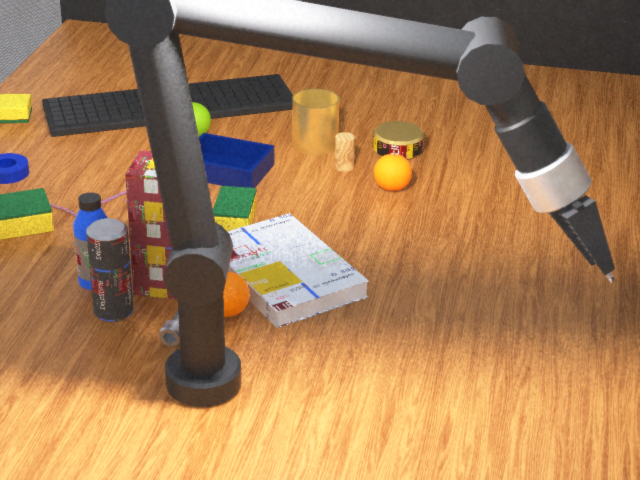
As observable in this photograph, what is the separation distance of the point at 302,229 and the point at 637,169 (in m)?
0.60

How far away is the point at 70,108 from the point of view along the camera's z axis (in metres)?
2.23

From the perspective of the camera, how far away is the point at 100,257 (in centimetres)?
165.5

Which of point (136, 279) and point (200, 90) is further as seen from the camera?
point (200, 90)

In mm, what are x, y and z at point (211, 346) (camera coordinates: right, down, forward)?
(-130, 128, 1540)

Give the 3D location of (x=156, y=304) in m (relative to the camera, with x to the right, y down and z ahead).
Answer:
(-0.223, 0.088, 1.750)

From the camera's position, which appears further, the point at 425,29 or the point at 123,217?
the point at 123,217

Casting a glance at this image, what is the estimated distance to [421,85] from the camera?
2.38 meters

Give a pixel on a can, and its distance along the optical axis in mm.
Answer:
(110, 269), 1664 mm

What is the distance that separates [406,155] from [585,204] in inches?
28.47

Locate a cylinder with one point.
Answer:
(344,152)

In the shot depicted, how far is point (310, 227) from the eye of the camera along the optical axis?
1932 mm

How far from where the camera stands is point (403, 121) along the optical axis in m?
2.17

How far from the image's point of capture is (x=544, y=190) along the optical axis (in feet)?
4.64

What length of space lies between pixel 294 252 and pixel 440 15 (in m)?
0.82

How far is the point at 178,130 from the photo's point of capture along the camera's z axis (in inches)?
54.75

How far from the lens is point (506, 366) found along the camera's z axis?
164.4cm

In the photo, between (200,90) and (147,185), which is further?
(200,90)

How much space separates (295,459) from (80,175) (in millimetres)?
764
